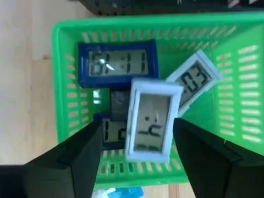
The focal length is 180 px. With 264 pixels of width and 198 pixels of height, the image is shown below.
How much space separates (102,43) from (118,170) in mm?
98

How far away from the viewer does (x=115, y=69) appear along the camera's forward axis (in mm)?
139

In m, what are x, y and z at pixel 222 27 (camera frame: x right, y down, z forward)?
(0.066, -0.052, 0.133)

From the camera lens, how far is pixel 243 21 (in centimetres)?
12.6

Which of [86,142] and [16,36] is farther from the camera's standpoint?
[16,36]

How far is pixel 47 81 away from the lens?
0.557ft

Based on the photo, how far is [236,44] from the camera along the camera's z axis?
150 mm

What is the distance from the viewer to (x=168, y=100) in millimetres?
128

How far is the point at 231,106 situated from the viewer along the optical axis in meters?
0.16

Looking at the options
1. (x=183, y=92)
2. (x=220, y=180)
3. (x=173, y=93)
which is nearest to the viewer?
(x=220, y=180)

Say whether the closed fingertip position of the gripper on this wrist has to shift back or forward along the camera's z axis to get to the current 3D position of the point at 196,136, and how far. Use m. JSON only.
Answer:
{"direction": "back", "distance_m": 0.028}

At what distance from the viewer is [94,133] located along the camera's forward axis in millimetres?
84

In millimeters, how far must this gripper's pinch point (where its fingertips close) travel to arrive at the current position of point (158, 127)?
28

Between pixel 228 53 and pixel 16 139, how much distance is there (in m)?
0.21

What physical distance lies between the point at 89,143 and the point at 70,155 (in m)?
0.01

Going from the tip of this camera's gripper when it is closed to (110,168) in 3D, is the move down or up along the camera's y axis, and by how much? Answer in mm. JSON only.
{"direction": "down", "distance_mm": 36}

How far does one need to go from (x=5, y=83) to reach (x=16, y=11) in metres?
0.07

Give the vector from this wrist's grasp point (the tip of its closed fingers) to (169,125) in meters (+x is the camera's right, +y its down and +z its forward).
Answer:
(0.020, 0.001, 0.023)

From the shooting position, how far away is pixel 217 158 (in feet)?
0.22

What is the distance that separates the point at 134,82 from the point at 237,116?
97 mm

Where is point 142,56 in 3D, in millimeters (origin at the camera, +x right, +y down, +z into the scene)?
(8, -34, 143)

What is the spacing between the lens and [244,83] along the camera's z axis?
0.15m

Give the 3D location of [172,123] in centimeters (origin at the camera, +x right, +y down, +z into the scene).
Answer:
(2.9, 1.7, 13.2)

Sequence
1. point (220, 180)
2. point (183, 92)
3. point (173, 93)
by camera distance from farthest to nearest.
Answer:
1. point (183, 92)
2. point (173, 93)
3. point (220, 180)

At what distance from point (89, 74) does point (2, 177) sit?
108mm

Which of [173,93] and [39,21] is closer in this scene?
[173,93]

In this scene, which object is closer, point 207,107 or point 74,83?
point 74,83
